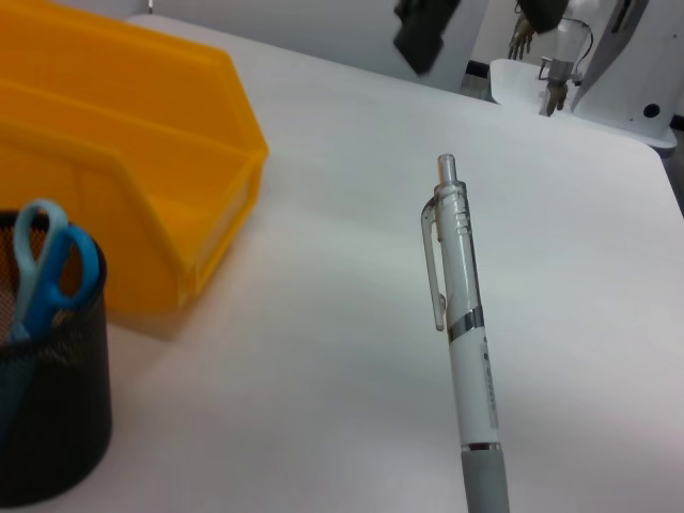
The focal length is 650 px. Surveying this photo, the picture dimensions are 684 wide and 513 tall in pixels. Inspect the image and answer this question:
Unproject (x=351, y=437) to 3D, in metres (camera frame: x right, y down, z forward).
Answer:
(0.009, 0.097, 0.353)

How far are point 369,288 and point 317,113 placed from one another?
249 mm

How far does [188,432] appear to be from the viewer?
0.339 m

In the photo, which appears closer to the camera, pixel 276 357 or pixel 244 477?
pixel 244 477

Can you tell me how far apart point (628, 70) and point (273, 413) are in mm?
1856

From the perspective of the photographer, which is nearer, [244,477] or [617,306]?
[244,477]

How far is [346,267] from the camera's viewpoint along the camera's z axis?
0.464 m

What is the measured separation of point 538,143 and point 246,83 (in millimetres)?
302

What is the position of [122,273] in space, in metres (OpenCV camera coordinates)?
(-0.117, 0.008, 0.361)

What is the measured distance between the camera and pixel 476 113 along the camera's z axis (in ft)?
2.296

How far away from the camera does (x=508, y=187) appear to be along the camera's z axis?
59.1cm

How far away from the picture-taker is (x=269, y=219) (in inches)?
19.35

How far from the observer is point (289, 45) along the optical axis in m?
0.810

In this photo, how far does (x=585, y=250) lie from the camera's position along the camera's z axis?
534 millimetres

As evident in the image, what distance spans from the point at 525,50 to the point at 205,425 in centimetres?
225.6

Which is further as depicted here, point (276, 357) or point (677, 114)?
point (677, 114)

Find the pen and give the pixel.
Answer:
(467, 354)

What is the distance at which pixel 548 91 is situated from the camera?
180.5 cm
